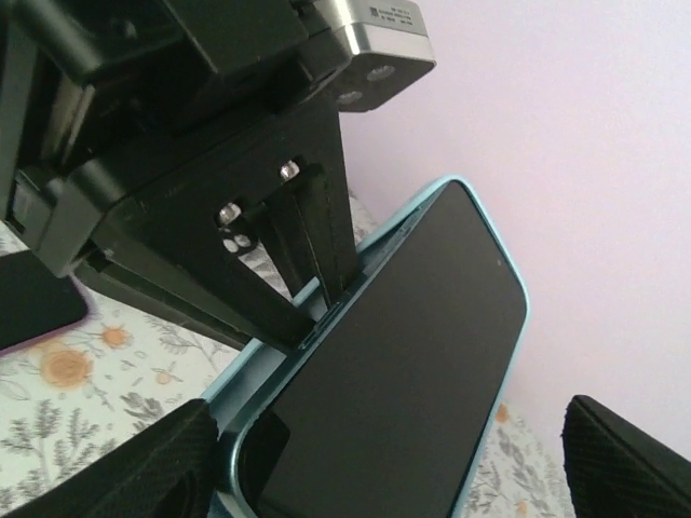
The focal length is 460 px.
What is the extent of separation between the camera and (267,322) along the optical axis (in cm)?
11.5

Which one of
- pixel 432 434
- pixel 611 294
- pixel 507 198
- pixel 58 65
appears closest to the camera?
pixel 58 65

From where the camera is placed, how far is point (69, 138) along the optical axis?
9.2 centimetres

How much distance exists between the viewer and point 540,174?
0.458m

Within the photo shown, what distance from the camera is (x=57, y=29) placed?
0.071m

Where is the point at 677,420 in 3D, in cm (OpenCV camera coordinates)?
(32.9, 16.0, 42.8)

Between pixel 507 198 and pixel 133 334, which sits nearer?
pixel 133 334

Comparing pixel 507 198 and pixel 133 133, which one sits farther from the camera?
pixel 507 198

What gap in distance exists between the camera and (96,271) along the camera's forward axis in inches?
4.72

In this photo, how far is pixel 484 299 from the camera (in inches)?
6.80

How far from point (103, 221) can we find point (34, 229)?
1.63 inches

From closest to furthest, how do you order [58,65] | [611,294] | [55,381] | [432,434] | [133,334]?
1. [58,65]
2. [432,434]
3. [55,381]
4. [133,334]
5. [611,294]

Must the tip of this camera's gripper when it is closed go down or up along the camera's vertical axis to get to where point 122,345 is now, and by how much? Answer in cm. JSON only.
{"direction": "down", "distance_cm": 3.2}

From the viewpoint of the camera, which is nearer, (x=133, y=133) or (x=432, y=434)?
(x=133, y=133)

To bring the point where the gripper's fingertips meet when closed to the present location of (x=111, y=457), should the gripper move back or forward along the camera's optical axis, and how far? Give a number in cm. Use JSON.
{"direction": "back", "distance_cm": 2.3}

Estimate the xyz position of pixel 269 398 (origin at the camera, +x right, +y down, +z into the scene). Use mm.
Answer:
(-16, 29, 99)

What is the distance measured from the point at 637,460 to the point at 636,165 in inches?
16.33

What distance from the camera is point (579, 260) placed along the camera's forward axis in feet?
1.486

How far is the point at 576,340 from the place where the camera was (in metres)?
0.477

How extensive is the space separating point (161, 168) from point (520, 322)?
15.3 cm

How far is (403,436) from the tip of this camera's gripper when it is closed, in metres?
0.033

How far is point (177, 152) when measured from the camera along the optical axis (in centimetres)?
9.8

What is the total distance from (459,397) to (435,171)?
16.72 inches

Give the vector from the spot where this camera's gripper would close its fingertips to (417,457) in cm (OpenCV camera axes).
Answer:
(1.0, 2.0, 3.1)

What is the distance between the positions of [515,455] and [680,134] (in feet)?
1.210

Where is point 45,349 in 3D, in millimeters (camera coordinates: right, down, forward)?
(-210, 64, 343)

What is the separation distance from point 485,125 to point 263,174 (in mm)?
425
